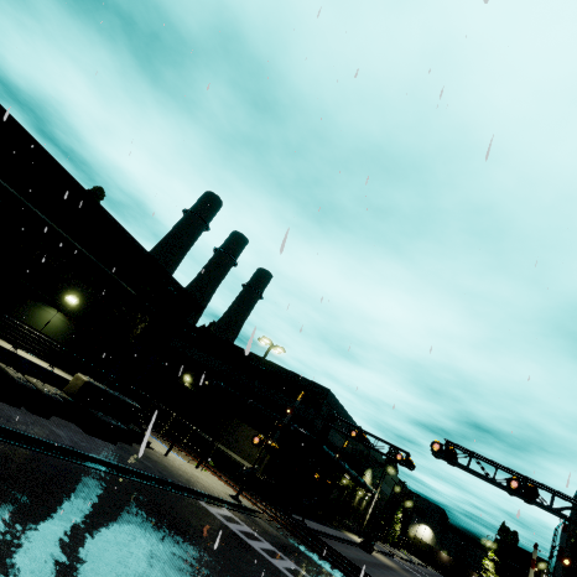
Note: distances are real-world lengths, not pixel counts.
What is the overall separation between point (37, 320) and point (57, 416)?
14.8 ft

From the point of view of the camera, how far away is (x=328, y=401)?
40143mm

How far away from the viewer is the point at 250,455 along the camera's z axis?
34124 millimetres

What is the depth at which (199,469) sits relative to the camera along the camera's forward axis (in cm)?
2855

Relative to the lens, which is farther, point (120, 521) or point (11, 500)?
point (120, 521)

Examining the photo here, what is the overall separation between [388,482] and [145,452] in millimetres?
57538

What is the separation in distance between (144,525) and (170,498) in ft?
17.2

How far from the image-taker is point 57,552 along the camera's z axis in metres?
8.53

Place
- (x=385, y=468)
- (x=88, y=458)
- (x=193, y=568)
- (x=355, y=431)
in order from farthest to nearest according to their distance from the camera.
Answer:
(x=385, y=468)
(x=355, y=431)
(x=88, y=458)
(x=193, y=568)

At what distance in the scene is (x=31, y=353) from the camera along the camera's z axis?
63.0 feet

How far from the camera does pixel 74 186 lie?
1003 inches

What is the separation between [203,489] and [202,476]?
14.6 ft

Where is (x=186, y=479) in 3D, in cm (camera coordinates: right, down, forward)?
(-538, 1019, 2219)

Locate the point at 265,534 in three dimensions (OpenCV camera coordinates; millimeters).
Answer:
(-1159, 13418, 22696)

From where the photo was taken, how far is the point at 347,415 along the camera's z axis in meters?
45.1

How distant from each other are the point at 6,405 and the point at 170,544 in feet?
25.9

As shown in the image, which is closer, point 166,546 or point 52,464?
point 166,546

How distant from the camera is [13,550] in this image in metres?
7.73

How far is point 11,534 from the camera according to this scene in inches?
323

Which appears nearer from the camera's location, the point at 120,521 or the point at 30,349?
the point at 120,521

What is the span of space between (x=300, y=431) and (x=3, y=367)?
26.3 m

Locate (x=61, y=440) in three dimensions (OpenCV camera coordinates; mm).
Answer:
(-8163, 5454, 15129)

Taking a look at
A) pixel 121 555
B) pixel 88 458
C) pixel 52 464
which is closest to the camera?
pixel 121 555
